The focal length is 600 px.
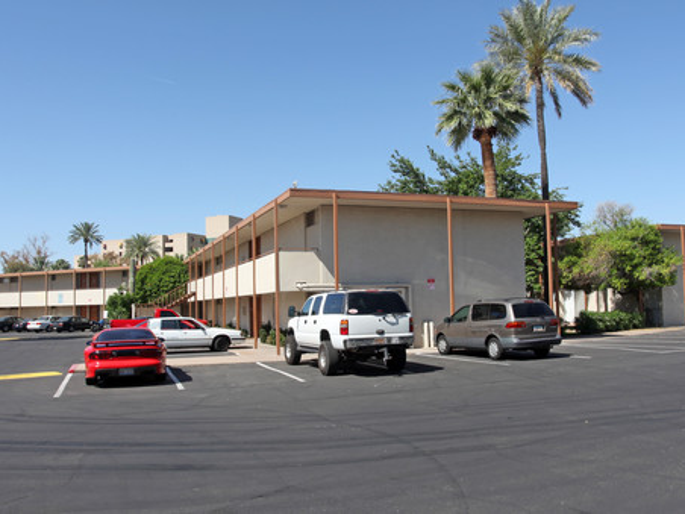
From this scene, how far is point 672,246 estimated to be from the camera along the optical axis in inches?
1211

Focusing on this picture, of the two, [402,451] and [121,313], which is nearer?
[402,451]

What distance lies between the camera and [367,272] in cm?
2312

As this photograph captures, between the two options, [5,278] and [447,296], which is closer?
[447,296]

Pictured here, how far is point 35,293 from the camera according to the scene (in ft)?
234

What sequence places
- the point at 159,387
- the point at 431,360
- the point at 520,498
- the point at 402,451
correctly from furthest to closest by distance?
the point at 431,360, the point at 159,387, the point at 402,451, the point at 520,498

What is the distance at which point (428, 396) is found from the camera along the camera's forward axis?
11.1 meters

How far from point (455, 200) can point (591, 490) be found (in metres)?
18.5

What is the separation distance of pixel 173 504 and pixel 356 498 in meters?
1.62

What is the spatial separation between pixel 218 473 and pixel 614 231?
95.8ft

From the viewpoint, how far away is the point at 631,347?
19.4m

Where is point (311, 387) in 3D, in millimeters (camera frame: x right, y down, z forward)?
(-659, 2786, 12865)

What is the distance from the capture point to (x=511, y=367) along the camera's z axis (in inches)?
596

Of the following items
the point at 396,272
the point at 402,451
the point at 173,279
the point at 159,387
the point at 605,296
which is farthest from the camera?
the point at 173,279

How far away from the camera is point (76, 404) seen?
37.6ft

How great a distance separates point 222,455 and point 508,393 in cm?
599

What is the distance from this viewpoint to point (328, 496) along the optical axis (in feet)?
17.7

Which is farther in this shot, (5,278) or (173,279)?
(5,278)

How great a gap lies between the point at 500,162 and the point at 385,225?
2091 cm

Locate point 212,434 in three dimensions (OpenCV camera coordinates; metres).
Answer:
(-1.77, 2.43, 8.27)

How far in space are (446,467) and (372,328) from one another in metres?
7.96

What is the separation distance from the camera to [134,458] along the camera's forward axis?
7.04 metres

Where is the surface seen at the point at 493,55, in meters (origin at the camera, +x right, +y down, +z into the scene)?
(7.87, -10.50, 31.12)
